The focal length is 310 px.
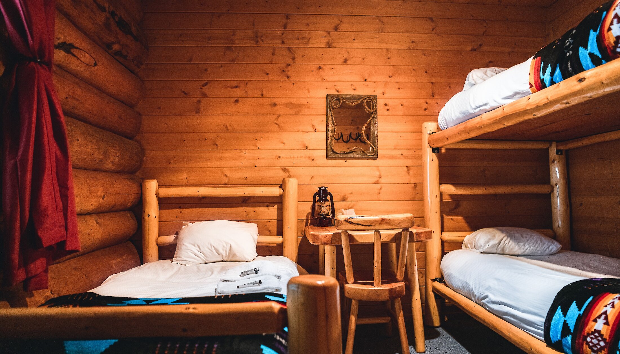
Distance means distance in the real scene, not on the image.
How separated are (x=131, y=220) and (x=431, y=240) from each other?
2404mm

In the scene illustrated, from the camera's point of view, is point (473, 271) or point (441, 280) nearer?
point (473, 271)

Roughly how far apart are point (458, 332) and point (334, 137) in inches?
73.4

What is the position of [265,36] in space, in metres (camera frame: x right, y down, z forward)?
(-0.40, -1.24, 2.72)

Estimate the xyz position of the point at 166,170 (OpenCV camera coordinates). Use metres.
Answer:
(-1.23, -0.06, 2.65)

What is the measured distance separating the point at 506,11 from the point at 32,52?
11.8ft

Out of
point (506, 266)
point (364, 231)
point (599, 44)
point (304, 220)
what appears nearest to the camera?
point (599, 44)

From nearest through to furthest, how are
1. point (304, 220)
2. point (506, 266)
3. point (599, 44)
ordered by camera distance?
point (599, 44), point (506, 266), point (304, 220)

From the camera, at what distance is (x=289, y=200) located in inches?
98.9

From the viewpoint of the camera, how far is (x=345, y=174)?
2705 millimetres

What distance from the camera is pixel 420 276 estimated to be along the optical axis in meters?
2.75

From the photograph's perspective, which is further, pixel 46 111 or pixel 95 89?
pixel 95 89

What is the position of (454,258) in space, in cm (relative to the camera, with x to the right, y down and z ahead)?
(108, 61, 230)

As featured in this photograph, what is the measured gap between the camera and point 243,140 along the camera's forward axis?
2.68 m

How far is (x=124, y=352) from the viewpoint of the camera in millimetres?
784

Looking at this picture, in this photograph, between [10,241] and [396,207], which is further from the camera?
[396,207]

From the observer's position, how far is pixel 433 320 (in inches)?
98.7

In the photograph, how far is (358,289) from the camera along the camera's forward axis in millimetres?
1776

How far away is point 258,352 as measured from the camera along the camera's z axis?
2.62 feet

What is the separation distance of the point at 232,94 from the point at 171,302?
2.15 m

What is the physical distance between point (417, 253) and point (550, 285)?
1322mm

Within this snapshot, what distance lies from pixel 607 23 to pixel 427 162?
1.44m

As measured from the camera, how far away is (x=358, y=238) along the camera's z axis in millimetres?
1945
